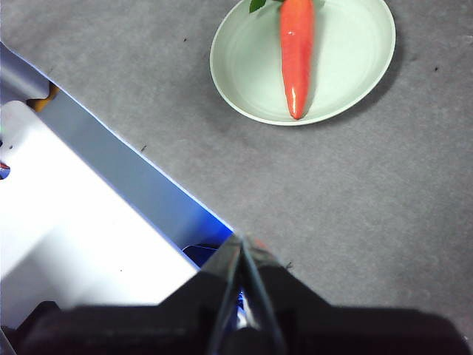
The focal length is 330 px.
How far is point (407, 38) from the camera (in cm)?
35.8
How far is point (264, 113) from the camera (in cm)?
36.7
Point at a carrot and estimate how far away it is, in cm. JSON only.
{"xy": [295, 52], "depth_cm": 34.9}
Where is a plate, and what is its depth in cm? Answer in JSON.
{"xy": [244, 70], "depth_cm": 40.0}
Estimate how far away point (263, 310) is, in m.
0.086
